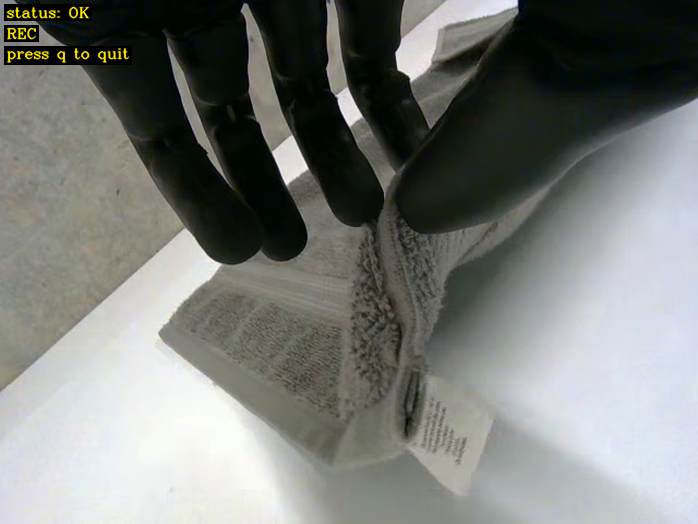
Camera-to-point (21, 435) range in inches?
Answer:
around 17.0 in
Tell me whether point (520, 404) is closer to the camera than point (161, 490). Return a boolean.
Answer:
true
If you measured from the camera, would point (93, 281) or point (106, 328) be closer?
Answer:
point (106, 328)
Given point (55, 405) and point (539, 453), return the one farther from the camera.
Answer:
point (55, 405)
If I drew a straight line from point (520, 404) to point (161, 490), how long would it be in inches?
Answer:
around 8.6 in
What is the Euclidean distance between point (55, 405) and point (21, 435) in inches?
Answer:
around 1.7 in
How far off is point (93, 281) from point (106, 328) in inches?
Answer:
around 4.7 in
